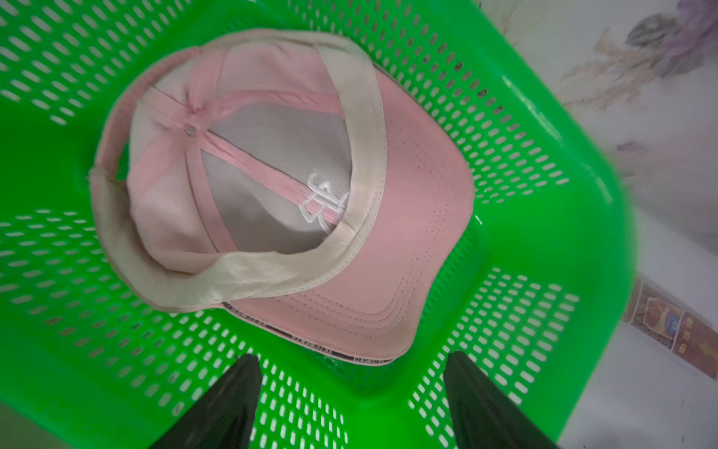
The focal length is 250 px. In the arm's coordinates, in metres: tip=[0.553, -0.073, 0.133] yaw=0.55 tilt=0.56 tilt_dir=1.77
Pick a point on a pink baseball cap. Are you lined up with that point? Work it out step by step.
Pink baseball cap: pixel (408, 218)
Where the gripper would land: (331, 310)
Gap right in the image ≈ 0.067 m
Gap up in the image ≈ 0.059 m
Image right, in the arm's axes = (cos(yaw), sin(yaw)) = (cos(0.55), sin(0.55)) = (0.853, 0.523)
Image up, in the arm's axes = (-sin(yaw), cos(yaw)) = (-0.523, 0.853)
Move = gap right × image right + gap up × image up = 0.067 × (0.853, 0.523) + 0.059 × (-0.523, 0.853) = (0.026, 0.085) m
Goal = tip + move = (0.553, -0.073) + (0.026, 0.085) = (0.579, 0.012) m
Length of the move = √(0.026² + 0.085²) = 0.089 m
Lined up (within 0.02 m)? 0.089 ≥ 0.02, so no
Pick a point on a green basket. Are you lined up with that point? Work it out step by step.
Green basket: pixel (543, 155)
Where the gripper would land: (331, 310)
Gap right in the image ≈ 0.139 m
Gap up in the image ≈ 0.095 m
Image right, in the arm's axes = (cos(yaw), sin(yaw)) = (cos(0.55), sin(0.55)) = (0.853, 0.523)
Image up, in the arm's axes = (-sin(yaw), cos(yaw)) = (-0.523, 0.853)
Move = gap right × image right + gap up × image up = 0.139 × (0.853, 0.523) + 0.095 × (-0.523, 0.853) = (0.069, 0.154) m
Goal = tip + move = (0.553, -0.073) + (0.069, 0.154) = (0.622, 0.081) m
Length of the move = √(0.069² + 0.154²) = 0.169 m
Lined up (within 0.02 m)? 0.169 ≥ 0.02, so no
